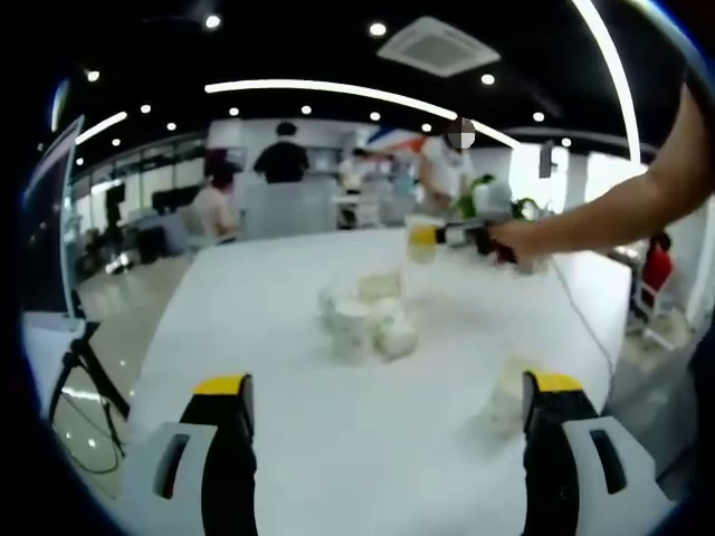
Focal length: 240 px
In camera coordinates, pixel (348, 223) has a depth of 294.3 centimeters.
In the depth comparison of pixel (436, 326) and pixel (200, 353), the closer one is pixel (200, 353).
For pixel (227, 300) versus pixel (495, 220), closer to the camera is pixel (495, 220).
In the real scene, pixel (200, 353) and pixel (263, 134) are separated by 504.4 centimeters, point to point.
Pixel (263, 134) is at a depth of 379.0 centimeters.
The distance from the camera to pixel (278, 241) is 97.3 centimeters.
